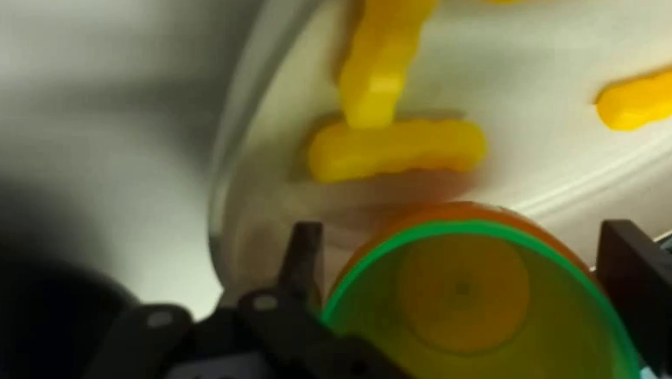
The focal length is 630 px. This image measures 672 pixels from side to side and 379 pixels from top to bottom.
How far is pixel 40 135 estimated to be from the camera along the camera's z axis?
14.2cm

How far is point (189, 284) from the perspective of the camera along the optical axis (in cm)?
20.9

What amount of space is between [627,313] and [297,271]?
3.13 inches

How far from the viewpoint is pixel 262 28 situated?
14.0 cm

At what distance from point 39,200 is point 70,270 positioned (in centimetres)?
1.9

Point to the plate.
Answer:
[514, 53]

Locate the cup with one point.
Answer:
(472, 305)

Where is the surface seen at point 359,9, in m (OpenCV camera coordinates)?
(0.005, -0.039, 0.135)

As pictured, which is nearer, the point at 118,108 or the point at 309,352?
the point at 309,352

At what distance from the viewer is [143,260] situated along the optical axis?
19.0 cm

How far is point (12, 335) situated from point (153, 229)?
0.163 feet

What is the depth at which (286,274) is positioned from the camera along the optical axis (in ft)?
0.436

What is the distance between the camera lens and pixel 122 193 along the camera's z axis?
166 millimetres

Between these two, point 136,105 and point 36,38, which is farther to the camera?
point 136,105

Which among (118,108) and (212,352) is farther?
(118,108)

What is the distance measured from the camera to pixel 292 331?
0.109 metres

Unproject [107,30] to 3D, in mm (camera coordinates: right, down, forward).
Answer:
(-47, -32, 128)

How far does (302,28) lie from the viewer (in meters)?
0.134

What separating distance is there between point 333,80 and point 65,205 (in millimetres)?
75
